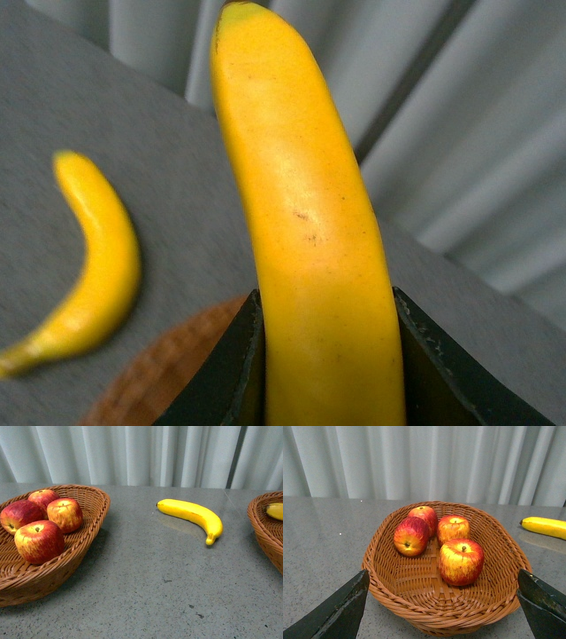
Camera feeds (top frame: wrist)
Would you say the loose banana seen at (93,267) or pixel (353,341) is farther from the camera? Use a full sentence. When the loose banana seen at (93,267) and pixel (353,341) are compared by camera distance, the farther is the loose banana seen at (93,267).
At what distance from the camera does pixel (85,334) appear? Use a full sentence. Pixel (85,334) has a depth from the camera of 23.7 cm.
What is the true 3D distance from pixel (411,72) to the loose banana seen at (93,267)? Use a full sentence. As the crow flies, pixel (411,72) to the loose banana seen at (93,267) is 33.2 cm.
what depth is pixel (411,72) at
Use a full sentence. The depth of pixel (411,72) is 34.4 cm.
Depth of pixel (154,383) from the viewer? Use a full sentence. Pixel (154,383) sits 20.2 cm from the camera.
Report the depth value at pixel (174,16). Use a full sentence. The camera sees pixel (174,16) at a depth of 42.2 cm.
